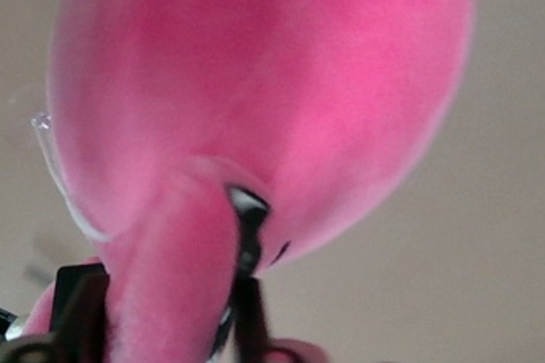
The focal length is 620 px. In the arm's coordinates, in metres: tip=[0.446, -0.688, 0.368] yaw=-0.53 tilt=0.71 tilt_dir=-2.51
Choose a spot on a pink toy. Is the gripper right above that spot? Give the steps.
Pink toy: at (262, 32)
Where the gripper would land: (170, 338)
Error right in the image ~ 0.008 m
Error up in the image ~ 0.062 m
Image right, in the arm's axes = (cos(yaw), sin(yaw)) = (cos(-0.53), sin(-0.53)) = (0.863, -0.506)
Image up, in the arm's axes = (-sin(yaw), cos(yaw)) = (0.506, 0.863)
Move = error right * image right + error up * image up = 0.008 * (0.863, -0.506) + 0.062 * (0.506, 0.863) = (0.038, 0.049) m
Target = tip + move = (0.446, -0.688) + (0.038, 0.049) = (0.484, -0.639) m
Distance to move = sqrt(0.038**2 + 0.049**2) = 0.062 m
Lined up (within 0.02 m)? 0.062 >= 0.02, so no
